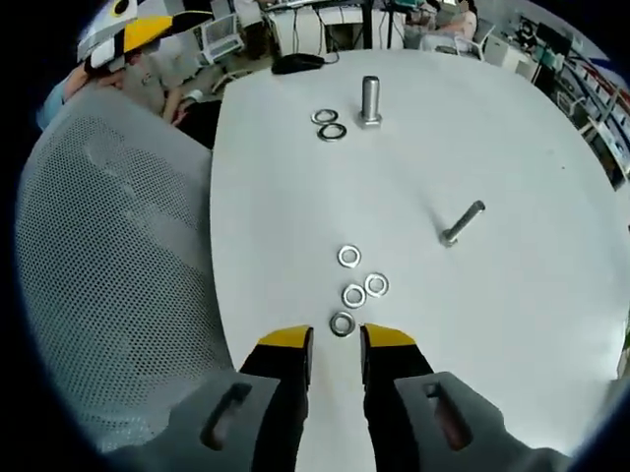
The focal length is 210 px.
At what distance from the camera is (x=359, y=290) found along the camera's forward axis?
0.508 feet

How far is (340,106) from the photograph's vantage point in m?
0.25

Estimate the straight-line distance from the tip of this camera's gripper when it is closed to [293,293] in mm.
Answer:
51

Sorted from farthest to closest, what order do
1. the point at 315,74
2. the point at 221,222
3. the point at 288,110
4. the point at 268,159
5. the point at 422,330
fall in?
the point at 315,74, the point at 288,110, the point at 268,159, the point at 221,222, the point at 422,330

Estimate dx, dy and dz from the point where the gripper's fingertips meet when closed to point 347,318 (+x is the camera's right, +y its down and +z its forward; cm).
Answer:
(0.3, 0.8, 2.0)

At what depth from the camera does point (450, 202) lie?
177 millimetres

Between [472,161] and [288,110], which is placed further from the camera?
[288,110]

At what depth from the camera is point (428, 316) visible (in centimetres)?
14.1

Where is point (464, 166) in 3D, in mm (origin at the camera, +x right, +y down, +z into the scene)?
(155, -78, 193)

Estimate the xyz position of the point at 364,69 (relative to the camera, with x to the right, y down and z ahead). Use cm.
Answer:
(7.0, -32.3, 30.7)

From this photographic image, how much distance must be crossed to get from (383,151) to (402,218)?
83 millimetres

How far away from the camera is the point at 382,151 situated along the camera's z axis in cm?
20.9

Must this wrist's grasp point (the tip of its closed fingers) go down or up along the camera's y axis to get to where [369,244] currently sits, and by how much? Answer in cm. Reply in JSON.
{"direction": "up", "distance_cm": 4.7}

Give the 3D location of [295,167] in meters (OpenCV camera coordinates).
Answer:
(-0.035, -0.071, 0.211)

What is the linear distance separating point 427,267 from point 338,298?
0.08 metres

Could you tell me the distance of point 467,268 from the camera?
0.495 feet

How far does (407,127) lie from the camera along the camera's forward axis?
0.22 metres

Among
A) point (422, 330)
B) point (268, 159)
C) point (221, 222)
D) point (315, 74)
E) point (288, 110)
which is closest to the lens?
point (422, 330)

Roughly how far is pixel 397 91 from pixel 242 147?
0.824 feet

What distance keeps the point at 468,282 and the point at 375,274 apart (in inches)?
3.31

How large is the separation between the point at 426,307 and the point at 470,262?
59 millimetres

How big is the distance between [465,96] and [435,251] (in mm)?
331

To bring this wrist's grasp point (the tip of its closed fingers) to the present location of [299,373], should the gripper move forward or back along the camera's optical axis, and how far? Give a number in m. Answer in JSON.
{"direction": "back", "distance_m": 0.061}

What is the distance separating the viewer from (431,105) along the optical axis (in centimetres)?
24.4

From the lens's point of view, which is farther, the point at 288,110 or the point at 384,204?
the point at 288,110

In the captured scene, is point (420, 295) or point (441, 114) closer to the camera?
point (420, 295)

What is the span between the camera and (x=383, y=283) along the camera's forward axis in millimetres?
155
